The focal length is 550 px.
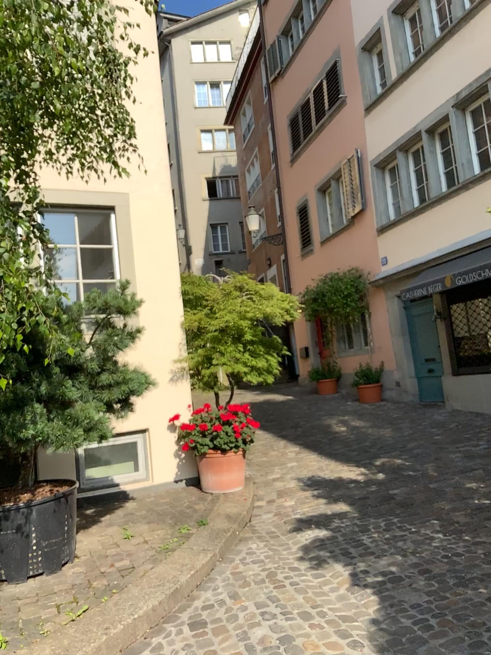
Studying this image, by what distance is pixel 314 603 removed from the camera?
10.0 ft

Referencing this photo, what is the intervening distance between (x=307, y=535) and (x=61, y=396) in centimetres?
207

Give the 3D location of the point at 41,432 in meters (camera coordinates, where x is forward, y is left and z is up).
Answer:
(3.57, 1.34, -0.69)

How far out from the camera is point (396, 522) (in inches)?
165

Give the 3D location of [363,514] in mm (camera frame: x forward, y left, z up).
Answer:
(4453, -945, -1528)

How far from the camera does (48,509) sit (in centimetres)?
356

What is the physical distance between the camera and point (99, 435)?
148 inches

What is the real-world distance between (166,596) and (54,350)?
5.40 feet

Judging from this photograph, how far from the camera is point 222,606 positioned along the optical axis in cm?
314

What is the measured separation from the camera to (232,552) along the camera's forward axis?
152 inches

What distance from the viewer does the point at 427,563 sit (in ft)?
11.2

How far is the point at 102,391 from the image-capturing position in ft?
12.2

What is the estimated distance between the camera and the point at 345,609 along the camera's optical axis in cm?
297

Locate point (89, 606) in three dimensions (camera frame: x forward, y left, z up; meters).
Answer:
(3.03, 0.87, -1.55)
